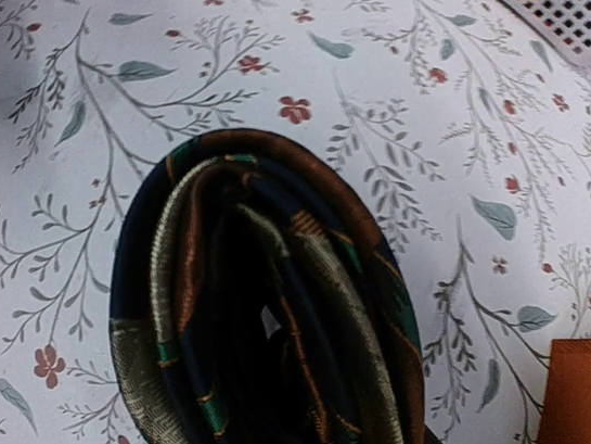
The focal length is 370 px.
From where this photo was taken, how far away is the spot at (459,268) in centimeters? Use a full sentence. The camera depth at the spot at (459,268) is 16.8 cm.
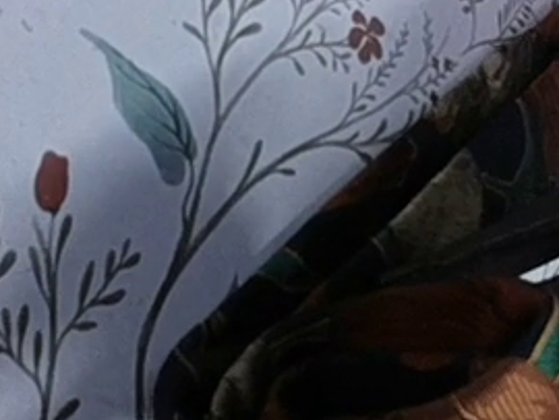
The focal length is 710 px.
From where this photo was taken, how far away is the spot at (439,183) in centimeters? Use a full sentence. The camera depth at the spot at (439,183) is 18.0 cm.
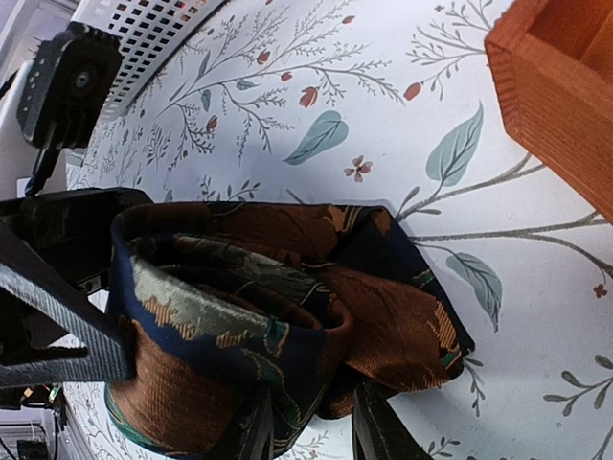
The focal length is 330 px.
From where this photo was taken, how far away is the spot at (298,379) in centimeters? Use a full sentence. The camera depth at the spot at (298,379) is 8.1 cm.
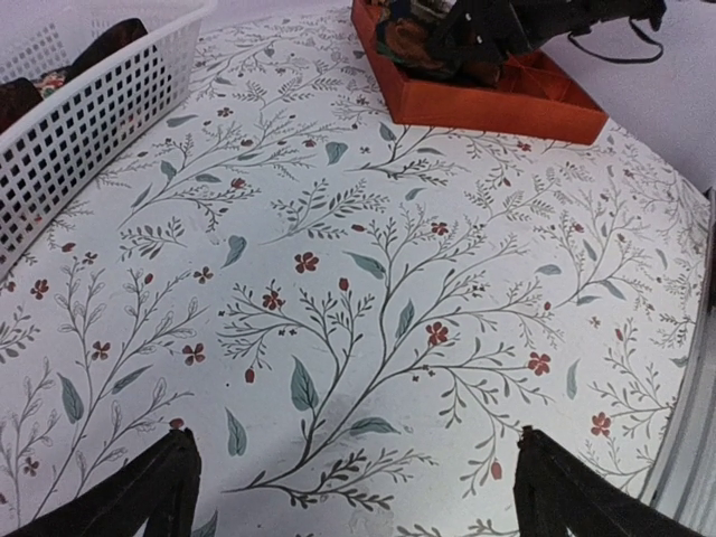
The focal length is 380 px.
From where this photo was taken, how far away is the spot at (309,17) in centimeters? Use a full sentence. The camera depth at the spot at (309,17) is 53.8 cm.
